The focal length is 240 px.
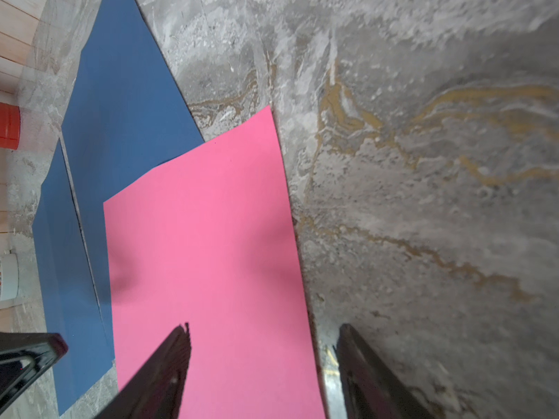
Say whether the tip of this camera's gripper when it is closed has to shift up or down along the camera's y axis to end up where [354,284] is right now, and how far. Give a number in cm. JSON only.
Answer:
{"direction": "up", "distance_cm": 2.0}

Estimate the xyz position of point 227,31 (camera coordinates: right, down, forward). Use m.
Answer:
(-0.032, -0.100, 0.138)

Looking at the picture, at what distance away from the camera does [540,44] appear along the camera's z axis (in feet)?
0.238

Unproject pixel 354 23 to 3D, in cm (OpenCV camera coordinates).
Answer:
(3.1, -7.3, 10.0)

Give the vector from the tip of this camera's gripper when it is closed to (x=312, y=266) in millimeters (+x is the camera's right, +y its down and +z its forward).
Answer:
(20, -25, 15)

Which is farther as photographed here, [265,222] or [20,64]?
[20,64]

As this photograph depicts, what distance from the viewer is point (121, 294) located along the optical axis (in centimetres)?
20.9

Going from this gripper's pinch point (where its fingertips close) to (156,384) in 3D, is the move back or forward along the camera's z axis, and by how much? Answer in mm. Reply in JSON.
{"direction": "back", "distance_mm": 29}

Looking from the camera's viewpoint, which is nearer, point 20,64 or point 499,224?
point 499,224

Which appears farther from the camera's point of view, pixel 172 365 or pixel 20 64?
pixel 20 64

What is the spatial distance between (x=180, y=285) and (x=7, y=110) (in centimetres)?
63.8

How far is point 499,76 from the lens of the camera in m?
0.077

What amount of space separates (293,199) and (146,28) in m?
0.194

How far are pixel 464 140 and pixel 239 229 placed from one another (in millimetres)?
104

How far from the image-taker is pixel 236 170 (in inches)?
5.28

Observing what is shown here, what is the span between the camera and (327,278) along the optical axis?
0.349 ft

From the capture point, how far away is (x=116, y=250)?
0.705 feet

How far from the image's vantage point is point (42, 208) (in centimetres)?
36.3

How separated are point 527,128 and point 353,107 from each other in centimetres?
5.3

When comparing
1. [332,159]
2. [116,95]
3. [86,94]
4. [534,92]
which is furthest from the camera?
[86,94]

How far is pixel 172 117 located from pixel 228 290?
4.79 inches

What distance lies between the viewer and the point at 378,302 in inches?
3.74

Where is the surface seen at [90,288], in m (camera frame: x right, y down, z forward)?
(-0.209, 0.082, 0.248)

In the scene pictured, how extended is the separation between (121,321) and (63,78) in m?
0.330

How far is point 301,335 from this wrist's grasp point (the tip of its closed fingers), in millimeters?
23

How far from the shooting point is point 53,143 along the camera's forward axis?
33.0cm

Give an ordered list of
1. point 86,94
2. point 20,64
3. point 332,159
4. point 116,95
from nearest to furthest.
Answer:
point 332,159 < point 116,95 < point 86,94 < point 20,64
